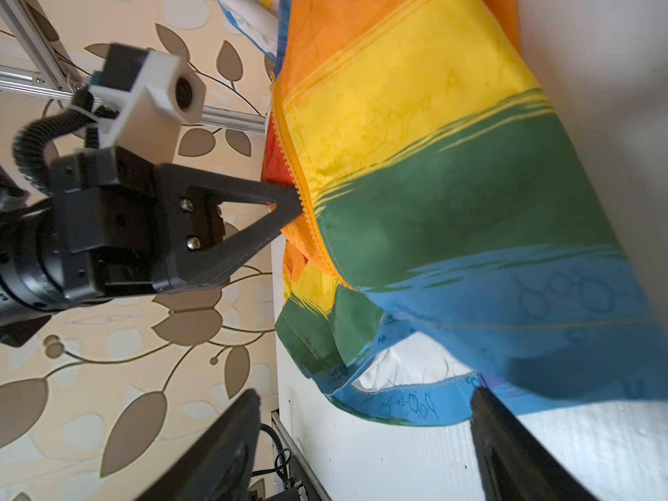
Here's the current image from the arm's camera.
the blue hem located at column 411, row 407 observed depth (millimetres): 190
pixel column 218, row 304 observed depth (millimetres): 736
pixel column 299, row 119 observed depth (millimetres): 159
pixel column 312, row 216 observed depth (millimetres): 158
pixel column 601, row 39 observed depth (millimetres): 87
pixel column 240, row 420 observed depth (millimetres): 85
